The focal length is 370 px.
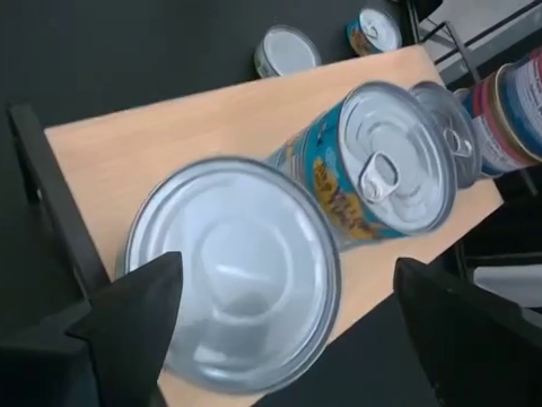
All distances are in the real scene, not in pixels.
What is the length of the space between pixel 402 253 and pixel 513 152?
116 mm

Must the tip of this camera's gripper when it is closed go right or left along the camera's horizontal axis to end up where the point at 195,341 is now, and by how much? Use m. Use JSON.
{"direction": "left", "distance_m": 0.033}

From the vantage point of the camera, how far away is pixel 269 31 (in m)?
0.463

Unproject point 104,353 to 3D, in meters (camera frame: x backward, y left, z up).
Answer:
(-0.060, 0.028, -0.025)

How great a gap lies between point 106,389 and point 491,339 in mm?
71

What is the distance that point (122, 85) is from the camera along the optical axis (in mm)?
383

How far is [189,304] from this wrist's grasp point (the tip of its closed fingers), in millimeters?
44

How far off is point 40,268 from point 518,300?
53.78 inches

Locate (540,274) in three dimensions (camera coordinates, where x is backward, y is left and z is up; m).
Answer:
(-1.160, -0.842, -0.221)

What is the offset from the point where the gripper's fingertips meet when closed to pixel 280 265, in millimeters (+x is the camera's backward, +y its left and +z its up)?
(-37, 3, -6)

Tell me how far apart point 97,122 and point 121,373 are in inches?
7.22

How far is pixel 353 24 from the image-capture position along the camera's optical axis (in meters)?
0.572

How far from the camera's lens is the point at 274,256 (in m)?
0.146

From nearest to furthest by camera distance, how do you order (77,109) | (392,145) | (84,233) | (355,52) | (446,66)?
(84,233), (392,145), (77,109), (355,52), (446,66)

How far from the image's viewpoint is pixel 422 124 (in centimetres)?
21.2

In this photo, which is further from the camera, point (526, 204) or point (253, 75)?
point (526, 204)

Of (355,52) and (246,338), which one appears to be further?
(355,52)

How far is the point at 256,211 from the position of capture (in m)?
0.147

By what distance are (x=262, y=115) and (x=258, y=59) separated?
22.1cm

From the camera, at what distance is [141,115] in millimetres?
228

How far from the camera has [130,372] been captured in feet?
0.234

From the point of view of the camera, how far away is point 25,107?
6.52 inches

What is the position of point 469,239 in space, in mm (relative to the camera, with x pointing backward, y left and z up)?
(-1499, -802, -144)

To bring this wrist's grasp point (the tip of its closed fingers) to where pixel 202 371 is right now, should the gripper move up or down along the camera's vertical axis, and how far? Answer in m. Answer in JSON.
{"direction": "down", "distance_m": 0.039}

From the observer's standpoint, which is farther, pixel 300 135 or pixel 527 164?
pixel 527 164

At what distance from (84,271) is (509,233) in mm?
1534

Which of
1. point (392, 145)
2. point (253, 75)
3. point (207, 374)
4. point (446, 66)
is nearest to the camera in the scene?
point (207, 374)
